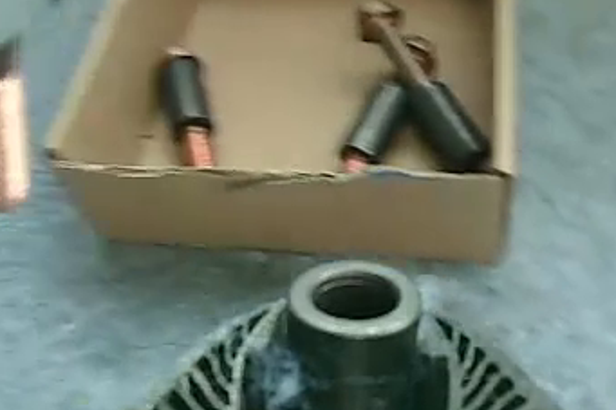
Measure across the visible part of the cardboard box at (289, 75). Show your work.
Actual size: about 15.2 cm
Edges: (77, 73), (514, 78)
Size in the image = sqrt((514 - 77)^2 + (78 - 73)^2) = 437 px
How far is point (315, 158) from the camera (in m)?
0.323
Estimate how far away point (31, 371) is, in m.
0.274
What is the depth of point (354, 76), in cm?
35.0
